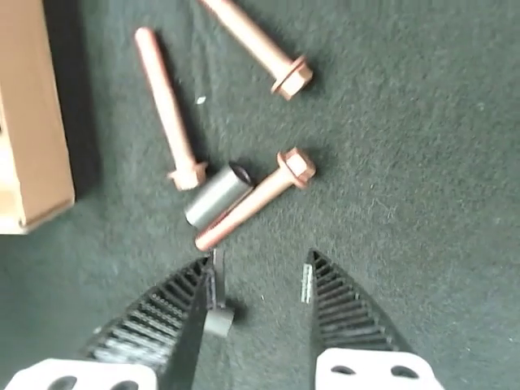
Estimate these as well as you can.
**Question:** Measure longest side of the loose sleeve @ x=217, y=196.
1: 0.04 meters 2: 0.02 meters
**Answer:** 1: 0.04 meters

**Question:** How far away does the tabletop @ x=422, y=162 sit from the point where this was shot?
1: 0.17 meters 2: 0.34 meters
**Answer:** 1: 0.17 meters

